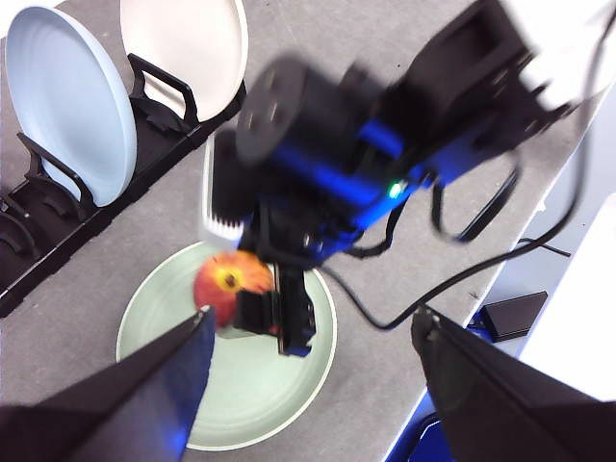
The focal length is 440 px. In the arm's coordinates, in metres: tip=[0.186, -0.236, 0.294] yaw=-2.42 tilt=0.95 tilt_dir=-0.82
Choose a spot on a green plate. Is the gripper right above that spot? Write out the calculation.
Green plate: pixel (260, 390)
Spot straight below the gripper: (332, 454)
Error right in the picture ~ -0.063 m
Error up in the picture ~ 0.051 m
Picture right, in the arm's axes = (cos(yaw), sin(yaw)) = (cos(-2.42), sin(-2.42)) = (-0.751, -0.661)
Picture up, in the arm's axes = (-sin(yaw), cos(yaw)) = (0.661, -0.751)
Move = error right * picture right + error up * picture up = -0.063 * (-0.751, -0.661) + 0.051 * (0.661, -0.751) = (0.081, 0.003) m
Target = tip + move = (0.186, -0.236) + (0.081, 0.003) = (0.267, -0.233) m
Distance to move = sqrt(0.081**2 + 0.003**2) = 0.081 m
Lined up (within 0.02 m)? 0.081 >= 0.02, so no
